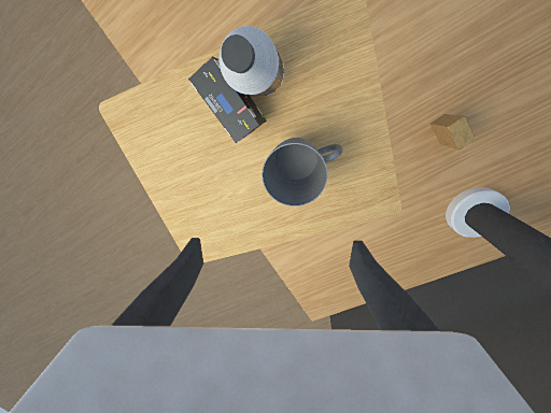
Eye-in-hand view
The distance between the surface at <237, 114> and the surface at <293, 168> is 14.1 cm.
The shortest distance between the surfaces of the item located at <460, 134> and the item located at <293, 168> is 14.4 cm.
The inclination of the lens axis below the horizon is 65 degrees.
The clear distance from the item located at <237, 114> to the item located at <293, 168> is 3.8 cm.
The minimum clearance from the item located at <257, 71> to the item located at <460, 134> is 24.2 cm.
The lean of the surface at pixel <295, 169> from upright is 90 degrees.
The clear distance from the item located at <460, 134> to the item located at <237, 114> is 26.0 cm.
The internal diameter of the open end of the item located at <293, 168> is 8.8 cm.
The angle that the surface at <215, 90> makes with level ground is 0 degrees.
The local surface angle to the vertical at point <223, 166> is 90 degrees.
